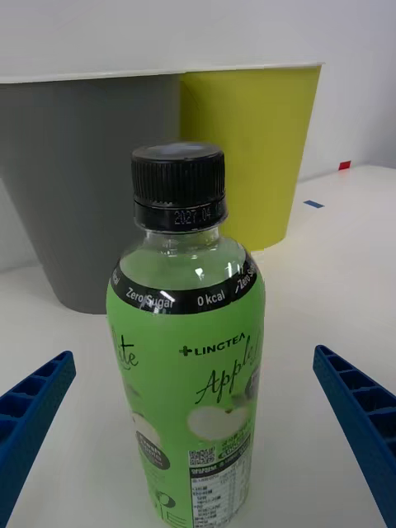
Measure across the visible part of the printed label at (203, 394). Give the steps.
Actual size: about 5.6 cm
Opposite edges: (128, 400), (258, 390)
Size in the image = sqrt((258 - 128)^2 + (400 - 390)^2) = 130 px
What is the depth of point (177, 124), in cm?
30.7
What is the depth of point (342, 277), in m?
0.40
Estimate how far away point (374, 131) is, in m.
0.77
